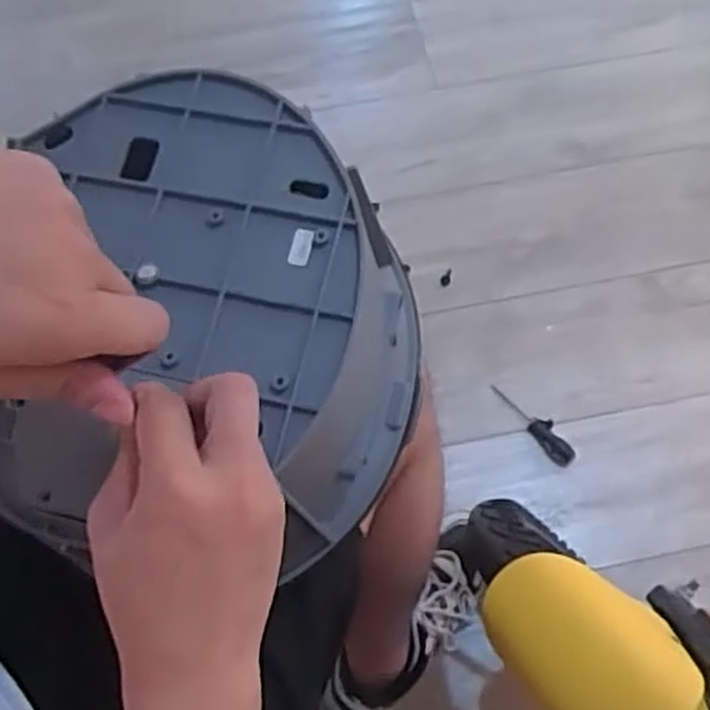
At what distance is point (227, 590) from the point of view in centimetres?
32.3

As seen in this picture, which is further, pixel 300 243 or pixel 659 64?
pixel 659 64

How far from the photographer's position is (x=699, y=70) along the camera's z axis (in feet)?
4.368

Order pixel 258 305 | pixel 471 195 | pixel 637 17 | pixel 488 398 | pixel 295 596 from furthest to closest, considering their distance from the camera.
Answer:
1. pixel 637 17
2. pixel 471 195
3. pixel 488 398
4. pixel 295 596
5. pixel 258 305

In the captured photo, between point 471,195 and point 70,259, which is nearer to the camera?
point 70,259

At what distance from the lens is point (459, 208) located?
4.011 ft

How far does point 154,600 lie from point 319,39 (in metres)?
1.208

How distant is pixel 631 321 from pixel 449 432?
31.6 centimetres

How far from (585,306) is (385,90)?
18.75 inches

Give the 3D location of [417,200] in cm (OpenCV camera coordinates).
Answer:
(9.4, -23.1, 122.6)

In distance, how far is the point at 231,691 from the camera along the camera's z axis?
33.3cm

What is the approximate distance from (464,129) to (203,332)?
96.3cm

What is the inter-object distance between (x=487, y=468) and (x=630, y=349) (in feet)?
0.902

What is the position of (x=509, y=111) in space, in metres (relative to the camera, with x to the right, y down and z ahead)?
(0.242, -0.381, 1.295)

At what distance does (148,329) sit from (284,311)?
111mm

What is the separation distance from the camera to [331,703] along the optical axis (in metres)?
0.917

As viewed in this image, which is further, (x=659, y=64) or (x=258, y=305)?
(x=659, y=64)

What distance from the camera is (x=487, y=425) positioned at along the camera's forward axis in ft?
3.598

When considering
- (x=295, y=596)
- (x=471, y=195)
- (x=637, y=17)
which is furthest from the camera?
(x=637, y=17)

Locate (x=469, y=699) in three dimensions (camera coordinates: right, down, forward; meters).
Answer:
(0.138, 0.416, 0.961)

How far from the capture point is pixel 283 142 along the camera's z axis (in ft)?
1.452

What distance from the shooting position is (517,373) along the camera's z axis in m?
1.126

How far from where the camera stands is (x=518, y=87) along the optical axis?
4.326ft
